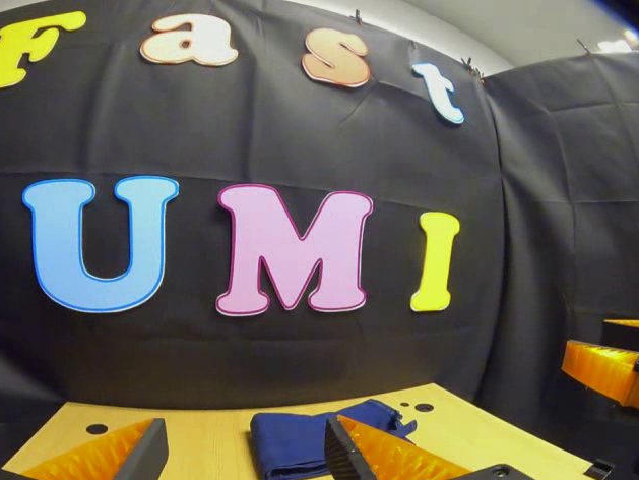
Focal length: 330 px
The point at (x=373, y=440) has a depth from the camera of 4.3 in.
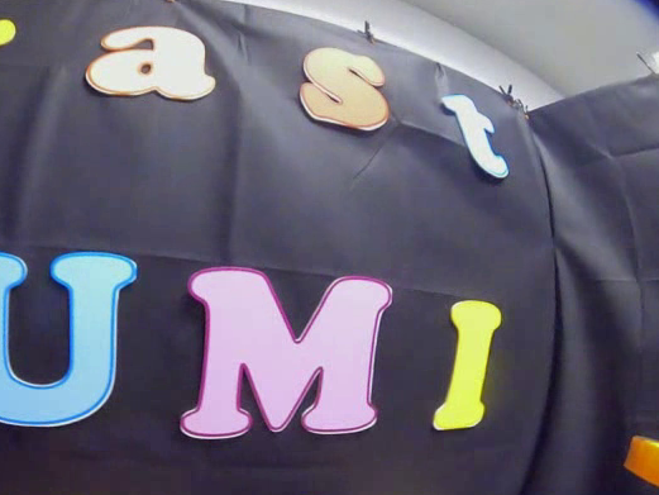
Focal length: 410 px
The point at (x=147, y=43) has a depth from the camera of 26.0 in.
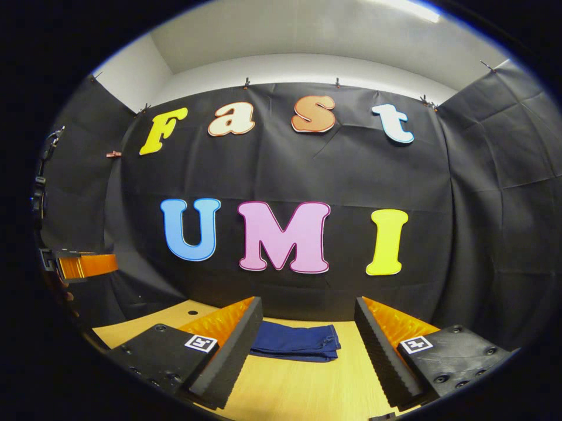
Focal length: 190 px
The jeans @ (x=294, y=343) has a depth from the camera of 19.5 in.
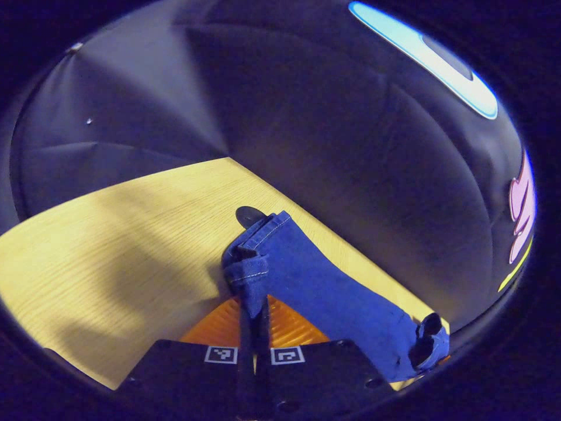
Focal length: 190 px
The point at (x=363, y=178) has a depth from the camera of 9.7 in.
